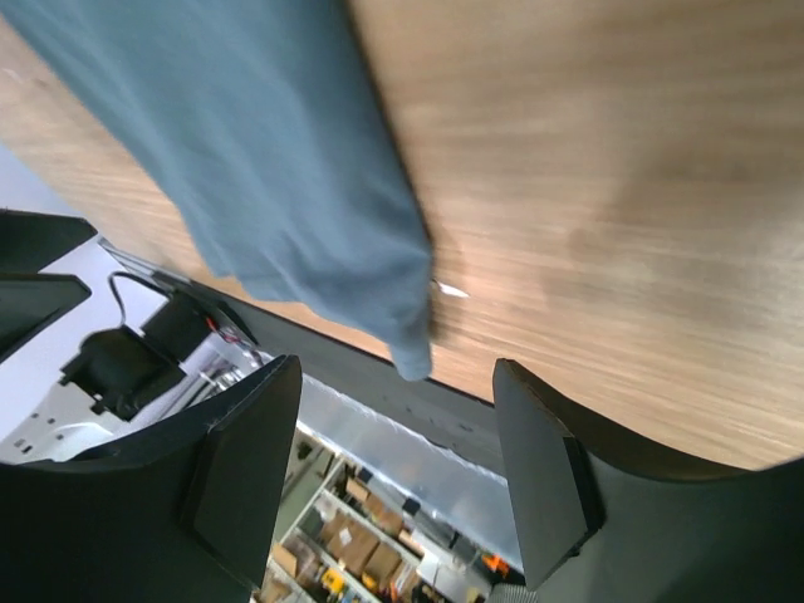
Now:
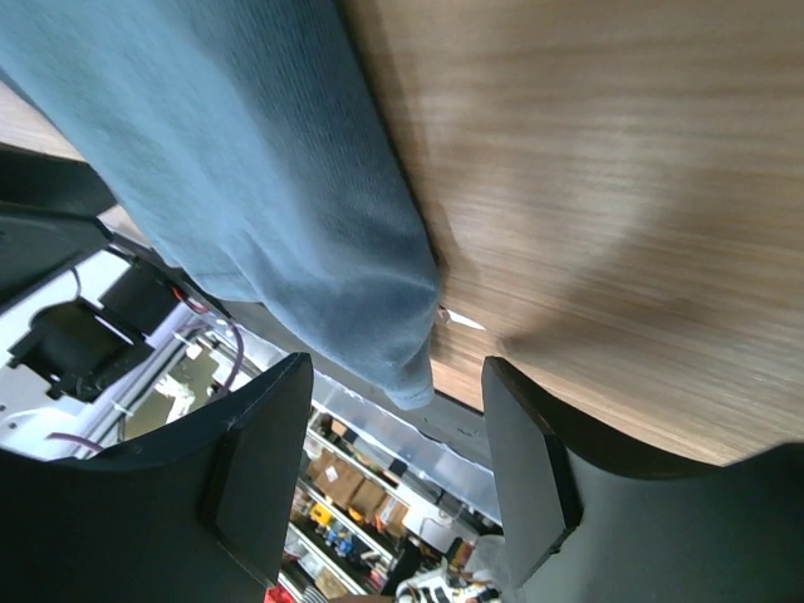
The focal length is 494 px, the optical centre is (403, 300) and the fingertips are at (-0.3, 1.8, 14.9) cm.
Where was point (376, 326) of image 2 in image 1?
[384, 290]
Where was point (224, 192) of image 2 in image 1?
[272, 195]
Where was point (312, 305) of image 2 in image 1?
[335, 285]
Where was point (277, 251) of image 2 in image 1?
[309, 244]
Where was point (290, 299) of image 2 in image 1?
[318, 283]
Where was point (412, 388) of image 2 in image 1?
[413, 352]
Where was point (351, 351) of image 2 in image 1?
[364, 313]
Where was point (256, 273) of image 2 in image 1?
[292, 266]
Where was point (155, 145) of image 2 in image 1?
[224, 161]
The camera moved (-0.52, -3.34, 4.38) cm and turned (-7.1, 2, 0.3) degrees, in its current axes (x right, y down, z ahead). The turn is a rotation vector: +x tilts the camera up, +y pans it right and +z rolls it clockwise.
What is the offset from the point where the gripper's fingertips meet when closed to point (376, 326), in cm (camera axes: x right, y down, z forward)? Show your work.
In image 1: (384, 290)
Lens distortion: small
With the camera's turn undone = (384, 290) rotated by (7.1, -2, -0.3) degrees = (366, 228)
Parallax in y = 228 − 326 = -98 px
Pixels from centre = 228 − 300 = -72 px
Depth = (focal length × move down − pixels from centre × move ahead) ÷ parallax = (494 × (-3.34) − (-72) × 4.38) ÷ (-98) = (-1649.96 − (-315.36)) ÷ (-98) = -1334.6 ÷ (-98) = 13.6 cm
Right of the camera = (x − centre x) × depth ÷ focal length = (376 − 403) × 13.6 ÷ 494 = -0.7 cm
Down from the camera = (y − centre y) × depth ÷ focal length = (326 − 300) × 13.6 ÷ 494 = 0.7 cm
From the fingertips = (right, down, depth) − fingertips = (-0.7, 0.7, 13.6) − (-0.3, 1.8, 14.9) = (-0.4, -1.1, -1.3) cm
Between the fingers? maybe
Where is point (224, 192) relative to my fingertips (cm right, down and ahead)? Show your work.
In image 1: (272, 195)
Lens distortion: small
With the camera's turn undone = (272, 195) rotated by (7.1, -2, -0.3) degrees = (248, 128)
Parallax in y = 128 − 192 = -64 px
Pixels from centre = 128 − 300 = -172 px
Depth = (focal length × move down − pixels from centre × move ahead) ÷ parallax = (494 × (-3.34) − (-172) × 4.38) ÷ (-64) = (-1649.96 − (-753.36)) ÷ (-64) = -896.6 ÷ (-64) = 14.0 cm
Right of the camera = (x − centre x) × depth ÷ focal length = (224 − 403) × 14.0 ÷ 494 = -5.1 cm
Down from the camera = (y − centre y) × depth ÷ focal length = (192 − 300) × 14.0 ÷ 494 = -3.1 cm
From the fingertips = (right, down, depth) − fingertips = (-5.1, -3.1, 14.0) − (-0.3, 1.8, 14.9) = (-4.8, -4.9, -0.9) cm
Between the fingers? no
